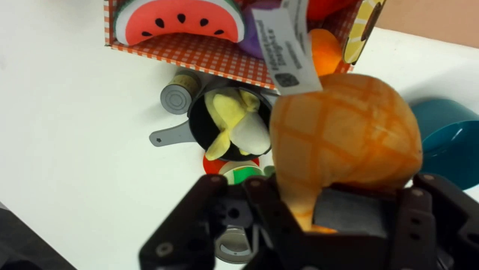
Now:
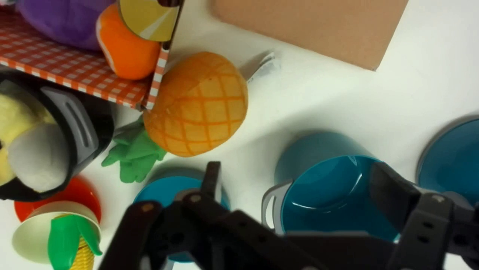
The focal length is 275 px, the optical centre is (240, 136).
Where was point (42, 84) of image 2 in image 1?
[260, 90]
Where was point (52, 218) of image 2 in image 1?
[235, 170]
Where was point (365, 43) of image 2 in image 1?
out of view
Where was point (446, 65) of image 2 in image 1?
out of view
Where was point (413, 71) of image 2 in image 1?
out of view
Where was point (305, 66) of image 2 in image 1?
[425, 49]
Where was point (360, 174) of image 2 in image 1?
[461, 129]
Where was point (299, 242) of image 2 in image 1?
on the gripper
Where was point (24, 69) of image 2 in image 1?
[259, 84]
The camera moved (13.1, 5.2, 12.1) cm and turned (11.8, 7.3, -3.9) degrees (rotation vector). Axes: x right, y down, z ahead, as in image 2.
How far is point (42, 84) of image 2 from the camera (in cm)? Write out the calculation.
In image 1: (260, 90)
Lens distortion: small
Corrected for the turn = (260, 90) rotated by (-11.8, -7.3, 3.9) degrees = (226, 147)
Parallax in x = 226 - 42 = 184 px
Pixels from centre = 226 - 240 = -14 px
Depth = (focal length × move right - pixels from centre × move ahead) / parallax = (275 × 13.1 - (-14) × 12.1) / 184 = (3602.5 - (-169.4)) / 184 = 3771.9 / 184 = 20.5 cm
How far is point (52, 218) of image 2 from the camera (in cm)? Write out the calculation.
In image 1: (235, 170)
Lens distortion: small
Corrected for the turn = (235, 170) rotated by (-11.8, -7.3, 3.9) degrees = (194, 229)
Parallax in x = 194 - 52 = 142 px
Pixels from centre = 194 - 240 = -46 px
Depth = (focal length × move right - pixels from centre × move ahead) / parallax = (275 × 13.1 - (-46) × 12.1) / 142 = (3602.5 - (-556.6)) / 142 = 4159.1 / 142 = 29.3 cm
